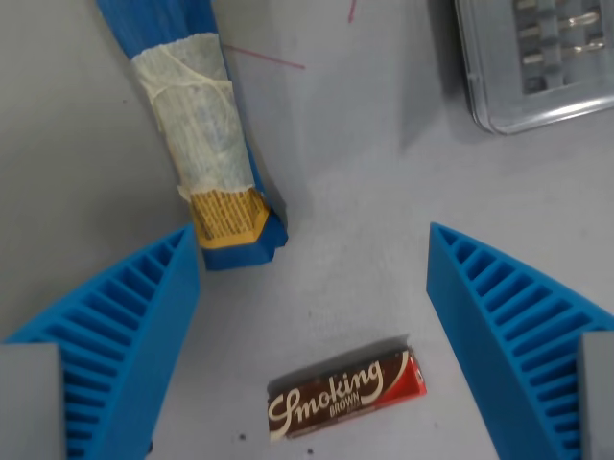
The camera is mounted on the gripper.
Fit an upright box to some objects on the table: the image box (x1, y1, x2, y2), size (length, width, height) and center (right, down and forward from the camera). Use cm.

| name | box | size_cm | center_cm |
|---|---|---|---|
| brown rolling paper pack | [268, 349, 427, 442] | [7.5, 1.6, 2.2] | [1.7, 7.7, 27.6] |

